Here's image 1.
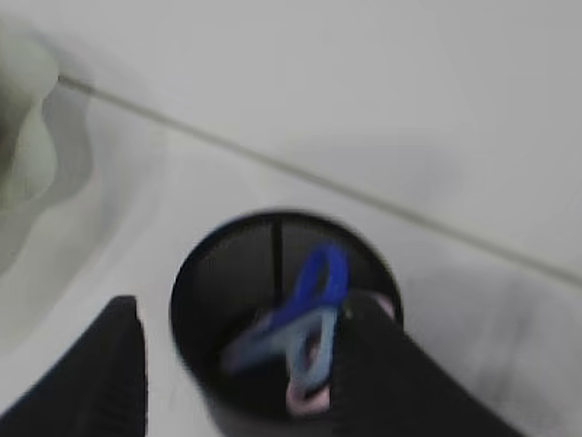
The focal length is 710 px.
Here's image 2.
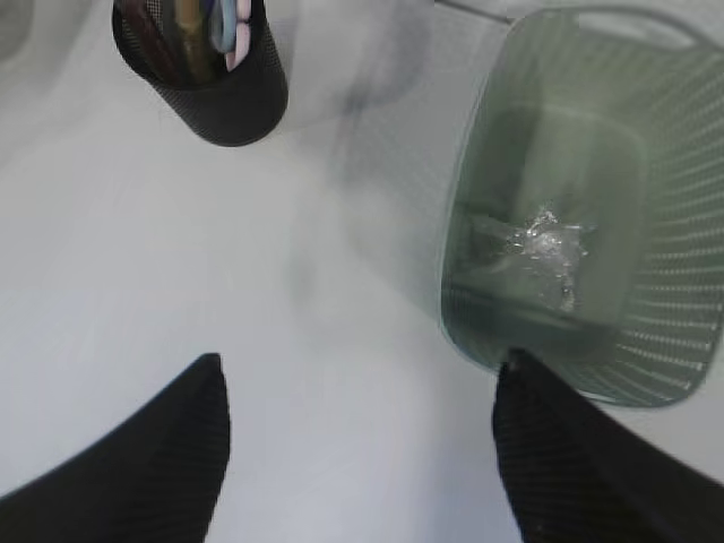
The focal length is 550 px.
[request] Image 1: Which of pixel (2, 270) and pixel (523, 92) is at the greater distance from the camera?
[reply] pixel (523, 92)
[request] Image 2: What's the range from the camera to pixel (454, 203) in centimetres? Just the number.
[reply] 37.9
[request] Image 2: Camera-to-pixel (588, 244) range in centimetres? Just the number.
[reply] 38.3
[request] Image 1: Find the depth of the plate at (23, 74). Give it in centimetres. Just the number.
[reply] 39.0
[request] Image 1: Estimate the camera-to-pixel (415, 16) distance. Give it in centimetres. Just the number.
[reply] 47.0
